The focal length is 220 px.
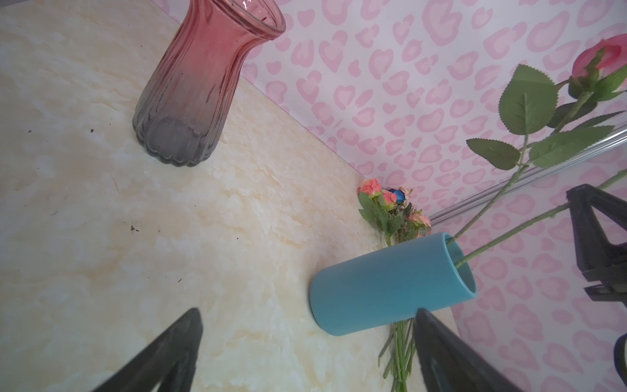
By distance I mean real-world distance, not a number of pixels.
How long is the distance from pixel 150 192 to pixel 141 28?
313mm

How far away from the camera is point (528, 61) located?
1.722 feet

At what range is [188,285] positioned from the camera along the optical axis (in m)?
0.254

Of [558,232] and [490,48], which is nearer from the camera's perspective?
[490,48]

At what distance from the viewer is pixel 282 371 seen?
27.9 centimetres

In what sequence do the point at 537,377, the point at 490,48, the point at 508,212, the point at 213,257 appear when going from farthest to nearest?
the point at 508,212, the point at 537,377, the point at 490,48, the point at 213,257

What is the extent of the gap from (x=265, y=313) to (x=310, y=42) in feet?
1.747

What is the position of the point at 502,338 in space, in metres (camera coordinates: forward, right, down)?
(0.642, 0.581, 0.392)

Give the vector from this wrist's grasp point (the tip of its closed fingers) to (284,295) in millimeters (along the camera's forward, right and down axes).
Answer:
(238, -30, 89)

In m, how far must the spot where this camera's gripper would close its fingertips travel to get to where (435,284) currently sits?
0.206

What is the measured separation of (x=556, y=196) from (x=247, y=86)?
0.963 meters

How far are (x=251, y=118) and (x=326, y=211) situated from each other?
0.833 ft

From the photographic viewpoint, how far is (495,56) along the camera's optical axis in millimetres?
520

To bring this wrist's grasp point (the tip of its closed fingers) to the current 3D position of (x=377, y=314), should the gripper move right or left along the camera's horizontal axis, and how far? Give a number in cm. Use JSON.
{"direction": "right", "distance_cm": 9.5}

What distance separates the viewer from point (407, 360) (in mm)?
434

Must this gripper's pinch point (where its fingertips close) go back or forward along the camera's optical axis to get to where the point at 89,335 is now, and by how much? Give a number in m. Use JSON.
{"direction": "forward", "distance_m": 0.093}

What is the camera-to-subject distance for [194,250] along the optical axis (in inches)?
10.84

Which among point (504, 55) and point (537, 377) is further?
point (537, 377)

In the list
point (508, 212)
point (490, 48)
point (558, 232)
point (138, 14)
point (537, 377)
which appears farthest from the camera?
point (508, 212)

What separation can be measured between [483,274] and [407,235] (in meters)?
0.332

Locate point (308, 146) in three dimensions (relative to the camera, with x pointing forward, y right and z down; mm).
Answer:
(588, 9, -124)

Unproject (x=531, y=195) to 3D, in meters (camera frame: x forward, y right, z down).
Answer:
(0.726, 0.752, -0.002)

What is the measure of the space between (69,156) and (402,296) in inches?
15.73

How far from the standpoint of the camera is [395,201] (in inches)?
27.17

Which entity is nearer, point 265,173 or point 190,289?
point 190,289

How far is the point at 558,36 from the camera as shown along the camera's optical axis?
1.607 feet

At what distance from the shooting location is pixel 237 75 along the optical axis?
0.253 metres
